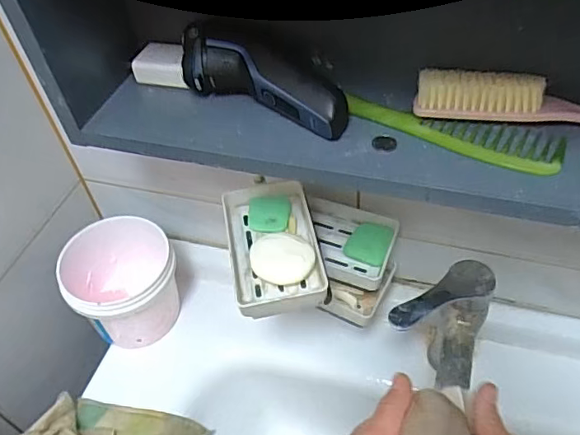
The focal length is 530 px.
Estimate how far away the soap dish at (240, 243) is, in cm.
48.2
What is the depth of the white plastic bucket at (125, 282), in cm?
63.7
